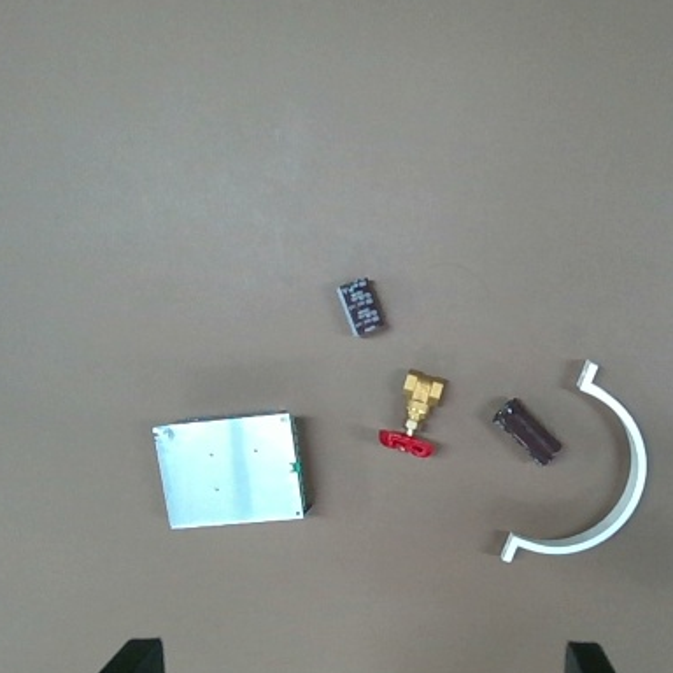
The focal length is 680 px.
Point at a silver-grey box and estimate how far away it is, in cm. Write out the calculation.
Pixel: (228, 468)
Opposite edges: (162, 477), (300, 464)
Size in pixels = sqrt((300 - 162)^2 + (477 - 464)^2) = 139 px
Actual size: about 13.2 cm
Depth = focal length * actual size / size in pixels = 680 * 13.2 / 139 = 64.6 cm
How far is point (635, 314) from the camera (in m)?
0.608
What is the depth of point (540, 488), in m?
0.641
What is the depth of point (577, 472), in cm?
63.6
